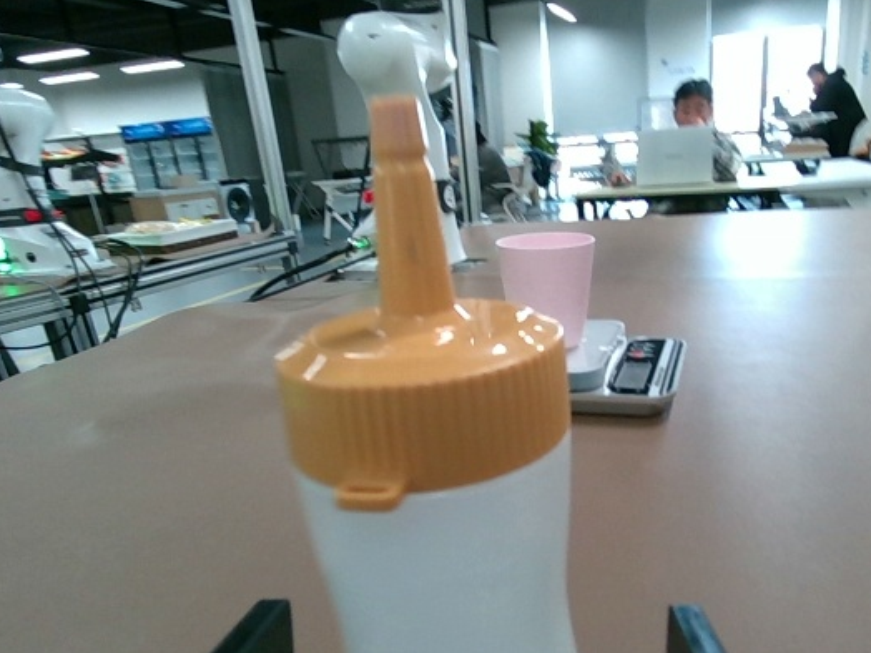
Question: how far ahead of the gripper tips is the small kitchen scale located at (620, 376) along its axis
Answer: 13.0 in

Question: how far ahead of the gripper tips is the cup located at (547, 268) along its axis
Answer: 12.5 in

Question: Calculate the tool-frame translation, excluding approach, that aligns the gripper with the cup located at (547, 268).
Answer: right 1.1 in, up 4.2 in

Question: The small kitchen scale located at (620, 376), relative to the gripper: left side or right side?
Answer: right

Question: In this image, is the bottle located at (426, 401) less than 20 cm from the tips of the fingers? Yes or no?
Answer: yes

